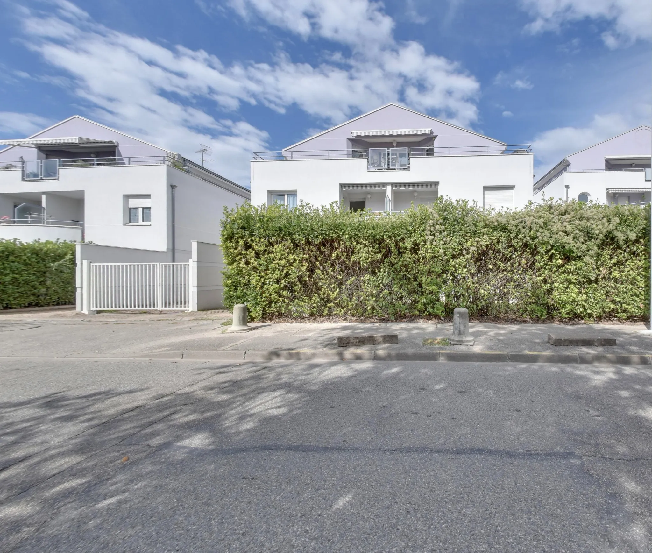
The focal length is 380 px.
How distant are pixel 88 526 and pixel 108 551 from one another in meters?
0.32

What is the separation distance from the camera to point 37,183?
21.8 m

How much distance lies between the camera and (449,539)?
2.08 meters

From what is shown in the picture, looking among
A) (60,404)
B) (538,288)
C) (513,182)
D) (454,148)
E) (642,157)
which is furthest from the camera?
(642,157)

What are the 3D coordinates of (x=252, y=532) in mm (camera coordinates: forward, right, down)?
(2162, -417, 1448)

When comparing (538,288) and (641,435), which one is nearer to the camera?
(641,435)

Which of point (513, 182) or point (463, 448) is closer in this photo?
point (463, 448)

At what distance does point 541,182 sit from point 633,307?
2337 centimetres

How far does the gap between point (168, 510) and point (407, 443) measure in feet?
6.25

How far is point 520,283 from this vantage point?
9.92 m

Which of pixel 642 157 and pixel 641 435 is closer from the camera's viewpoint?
pixel 641 435

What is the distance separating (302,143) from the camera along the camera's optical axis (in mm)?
24188

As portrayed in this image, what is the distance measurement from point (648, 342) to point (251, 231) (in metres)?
9.19

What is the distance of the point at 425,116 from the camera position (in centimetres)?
2409

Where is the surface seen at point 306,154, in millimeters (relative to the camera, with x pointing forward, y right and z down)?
(23094, -1203, -7374)

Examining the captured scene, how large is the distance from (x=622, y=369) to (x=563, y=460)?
155 inches

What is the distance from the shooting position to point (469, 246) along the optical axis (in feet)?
32.8

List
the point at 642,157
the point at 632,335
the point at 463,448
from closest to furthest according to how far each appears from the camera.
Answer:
1. the point at 463,448
2. the point at 632,335
3. the point at 642,157

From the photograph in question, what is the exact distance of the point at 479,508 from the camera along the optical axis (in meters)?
2.35

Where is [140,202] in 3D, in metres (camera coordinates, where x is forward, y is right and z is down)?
(20.34, -9.88, -3.95)

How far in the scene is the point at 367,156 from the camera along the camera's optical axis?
19.5m

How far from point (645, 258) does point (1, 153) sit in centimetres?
3587

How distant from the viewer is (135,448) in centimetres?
327
